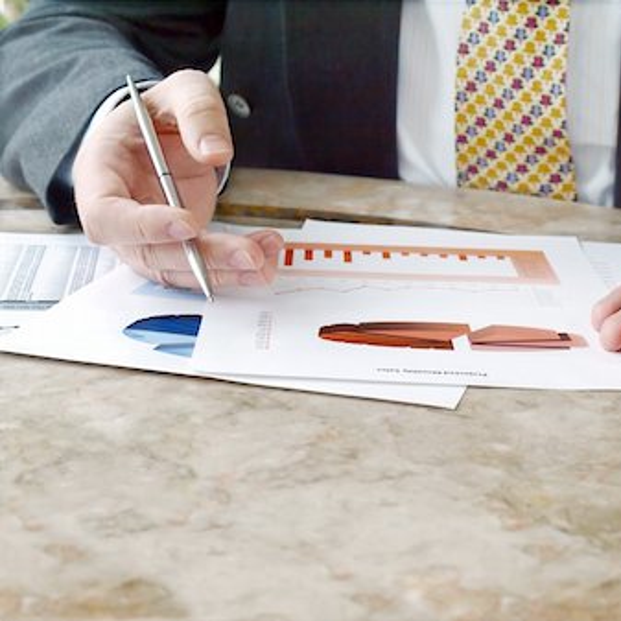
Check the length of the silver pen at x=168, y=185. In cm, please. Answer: 13.2
